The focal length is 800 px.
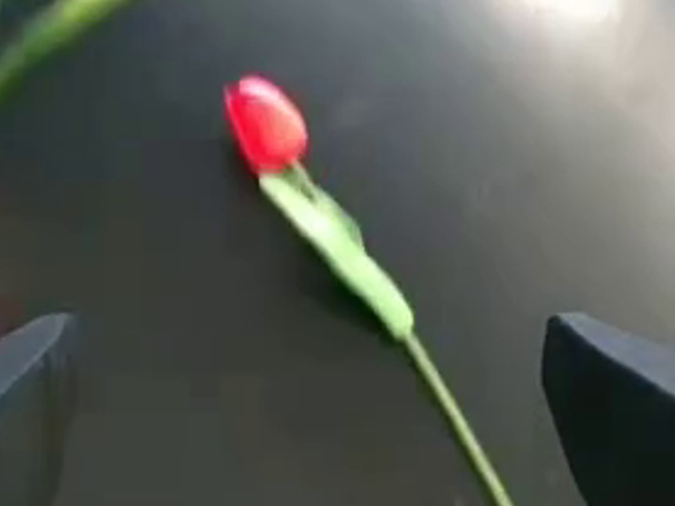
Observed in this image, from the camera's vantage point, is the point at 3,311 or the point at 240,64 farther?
the point at 240,64

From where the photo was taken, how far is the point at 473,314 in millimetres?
422

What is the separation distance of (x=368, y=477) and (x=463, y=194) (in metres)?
0.164

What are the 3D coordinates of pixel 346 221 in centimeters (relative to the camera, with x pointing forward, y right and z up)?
(40.8, 0.3, 1.6)

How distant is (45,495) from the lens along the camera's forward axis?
0.305 ft

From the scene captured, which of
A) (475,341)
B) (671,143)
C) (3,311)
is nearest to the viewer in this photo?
(3,311)

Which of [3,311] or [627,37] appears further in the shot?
[627,37]

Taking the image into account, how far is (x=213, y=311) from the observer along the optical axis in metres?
0.391

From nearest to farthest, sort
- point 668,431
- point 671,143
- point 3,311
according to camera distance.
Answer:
point 668,431 → point 3,311 → point 671,143

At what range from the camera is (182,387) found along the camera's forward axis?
0.374m

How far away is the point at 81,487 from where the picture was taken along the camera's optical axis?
1.138 feet

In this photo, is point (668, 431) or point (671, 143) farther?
point (671, 143)

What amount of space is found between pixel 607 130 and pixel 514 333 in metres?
0.149

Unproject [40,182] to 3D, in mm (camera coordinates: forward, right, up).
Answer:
(396, -153, 36)

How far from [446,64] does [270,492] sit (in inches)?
10.56

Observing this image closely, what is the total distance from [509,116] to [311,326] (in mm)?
181

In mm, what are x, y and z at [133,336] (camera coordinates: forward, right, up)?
(378, -99, -40)

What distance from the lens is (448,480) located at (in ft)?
1.268

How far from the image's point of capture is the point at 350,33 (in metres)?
0.476

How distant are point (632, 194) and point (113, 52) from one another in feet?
1.005

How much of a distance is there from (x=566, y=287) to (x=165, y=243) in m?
0.214

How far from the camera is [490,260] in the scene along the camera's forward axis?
0.437 metres

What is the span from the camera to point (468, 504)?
38.4 centimetres
